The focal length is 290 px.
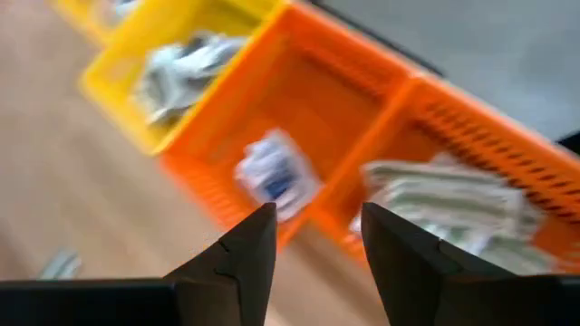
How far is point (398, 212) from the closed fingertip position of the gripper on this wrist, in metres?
0.11

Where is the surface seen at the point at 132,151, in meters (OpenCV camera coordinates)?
(-0.161, -0.011, 0.286)

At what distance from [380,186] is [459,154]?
0.205 feet

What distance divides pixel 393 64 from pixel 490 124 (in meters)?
0.07

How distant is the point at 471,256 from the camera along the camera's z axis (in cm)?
6.5

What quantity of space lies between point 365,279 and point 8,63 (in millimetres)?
471

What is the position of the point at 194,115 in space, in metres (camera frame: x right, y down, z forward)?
(-0.073, -0.034, 0.210)

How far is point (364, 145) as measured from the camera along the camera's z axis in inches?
6.96

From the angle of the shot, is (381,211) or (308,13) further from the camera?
(308,13)

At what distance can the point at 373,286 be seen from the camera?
0.701 ft

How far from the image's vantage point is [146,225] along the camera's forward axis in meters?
0.27

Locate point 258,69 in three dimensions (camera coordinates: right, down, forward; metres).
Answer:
(-0.030, -0.074, 0.232)

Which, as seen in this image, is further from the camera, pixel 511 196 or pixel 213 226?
pixel 213 226

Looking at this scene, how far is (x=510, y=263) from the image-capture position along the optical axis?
0.18 metres

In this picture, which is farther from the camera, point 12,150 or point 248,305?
point 12,150

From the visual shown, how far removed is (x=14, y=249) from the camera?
11.41 inches

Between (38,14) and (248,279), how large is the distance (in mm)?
476

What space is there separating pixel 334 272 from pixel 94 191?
243mm

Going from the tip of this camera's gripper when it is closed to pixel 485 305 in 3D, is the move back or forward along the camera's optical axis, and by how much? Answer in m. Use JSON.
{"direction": "back", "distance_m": 0.062}

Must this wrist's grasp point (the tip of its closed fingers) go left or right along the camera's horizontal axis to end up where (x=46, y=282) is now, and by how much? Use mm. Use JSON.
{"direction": "left", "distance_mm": 40}

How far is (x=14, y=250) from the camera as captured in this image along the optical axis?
0.29 metres

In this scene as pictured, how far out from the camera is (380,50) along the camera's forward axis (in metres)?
0.19

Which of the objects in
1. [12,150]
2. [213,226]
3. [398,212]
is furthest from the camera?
[12,150]

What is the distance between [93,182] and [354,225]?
257mm

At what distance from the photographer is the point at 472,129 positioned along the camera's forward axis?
0.18 m

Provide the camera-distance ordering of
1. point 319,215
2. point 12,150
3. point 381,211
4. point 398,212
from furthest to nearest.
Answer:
point 12,150 → point 398,212 → point 319,215 → point 381,211

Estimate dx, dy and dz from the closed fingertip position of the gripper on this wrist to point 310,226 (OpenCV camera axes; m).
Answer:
(0.001, 0.032, 0.123)
